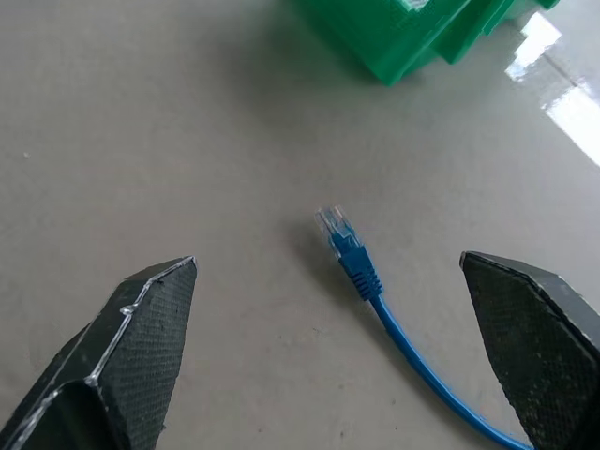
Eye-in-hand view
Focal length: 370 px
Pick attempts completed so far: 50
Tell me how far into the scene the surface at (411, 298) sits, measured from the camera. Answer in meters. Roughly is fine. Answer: The surface at (411, 298) lies at roughly 0.15 m from the camera.
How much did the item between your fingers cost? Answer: I can't tell its price.
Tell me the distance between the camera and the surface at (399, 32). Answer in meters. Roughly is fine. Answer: The surface at (399, 32) has a depth from the camera of 0.16 m.
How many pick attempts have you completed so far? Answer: I have completed 50 pick attempts so far.
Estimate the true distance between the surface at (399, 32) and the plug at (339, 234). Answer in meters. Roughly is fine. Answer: Going straight from the surface at (399, 32) to the plug at (339, 234) covers 0.09 m.
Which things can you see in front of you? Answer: I can see a blue network cable with a clear plug, part of a green plastic object, and my two dark gripper fingers over a grey surface.
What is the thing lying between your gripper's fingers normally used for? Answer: It is normally used to connect devices to a wired network.
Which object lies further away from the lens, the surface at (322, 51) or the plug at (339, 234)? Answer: Comparing how far the surface at (322, 51) and the plug at (339, 234) are from the camera, the farther is the surface at (322, 51).
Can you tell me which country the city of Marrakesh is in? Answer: Morocco.
